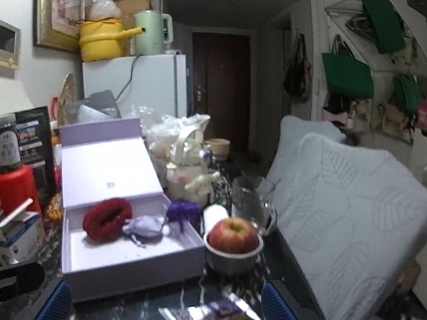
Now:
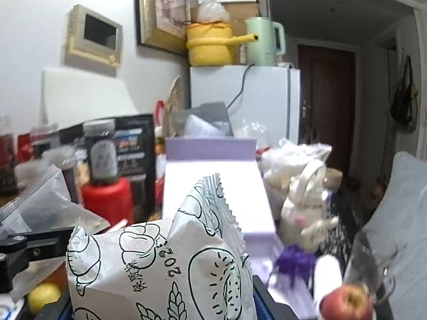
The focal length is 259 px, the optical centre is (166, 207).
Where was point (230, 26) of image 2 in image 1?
[121, 21]
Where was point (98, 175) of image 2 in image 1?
[4, 162]
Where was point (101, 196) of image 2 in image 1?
[8, 180]
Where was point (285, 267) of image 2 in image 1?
[173, 216]
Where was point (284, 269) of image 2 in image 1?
[173, 218]
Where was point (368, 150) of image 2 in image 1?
[266, 124]
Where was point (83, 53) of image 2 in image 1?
out of view
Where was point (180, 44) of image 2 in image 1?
[73, 42]
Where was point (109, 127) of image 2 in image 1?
[11, 120]
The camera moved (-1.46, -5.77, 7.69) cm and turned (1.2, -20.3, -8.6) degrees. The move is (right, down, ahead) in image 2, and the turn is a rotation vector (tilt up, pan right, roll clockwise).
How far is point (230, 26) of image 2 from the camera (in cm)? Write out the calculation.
Same point in image 1: (121, 21)
Lens distortion: too large to triangulate
Depth ≈ 97.2 cm
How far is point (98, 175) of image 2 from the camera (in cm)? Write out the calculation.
Same point in image 1: (4, 162)
Lens distortion: too large to triangulate
Depth ≈ 45.8 cm
